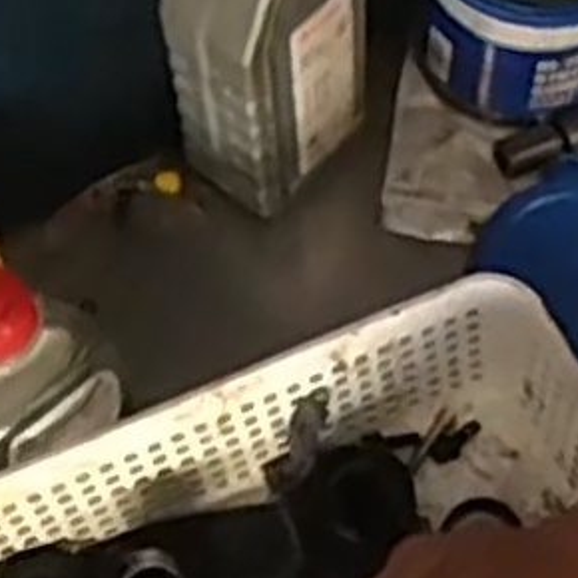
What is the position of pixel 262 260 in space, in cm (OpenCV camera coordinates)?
(-1.3, -1.5, 67.6)

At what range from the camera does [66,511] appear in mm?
547

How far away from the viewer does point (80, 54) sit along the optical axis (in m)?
0.608

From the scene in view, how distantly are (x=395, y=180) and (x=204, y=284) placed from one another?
11.1cm

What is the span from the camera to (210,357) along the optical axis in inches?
27.44

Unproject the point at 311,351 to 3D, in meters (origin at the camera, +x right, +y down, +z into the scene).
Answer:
(0.009, 0.024, 0.536)

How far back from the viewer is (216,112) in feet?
1.951

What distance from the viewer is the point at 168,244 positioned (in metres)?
0.671

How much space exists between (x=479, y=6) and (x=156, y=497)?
0.260 meters

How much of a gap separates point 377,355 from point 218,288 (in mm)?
158

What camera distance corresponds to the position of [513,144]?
26.09 inches

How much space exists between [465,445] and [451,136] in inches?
6.42

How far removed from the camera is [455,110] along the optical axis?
0.677m

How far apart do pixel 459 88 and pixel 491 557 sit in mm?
282

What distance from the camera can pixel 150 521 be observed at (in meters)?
0.576

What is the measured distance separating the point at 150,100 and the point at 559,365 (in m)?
0.244

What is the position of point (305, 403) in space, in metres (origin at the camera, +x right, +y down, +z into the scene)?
(0.007, 0.046, 0.551)

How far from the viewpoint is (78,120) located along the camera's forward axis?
2.092 ft
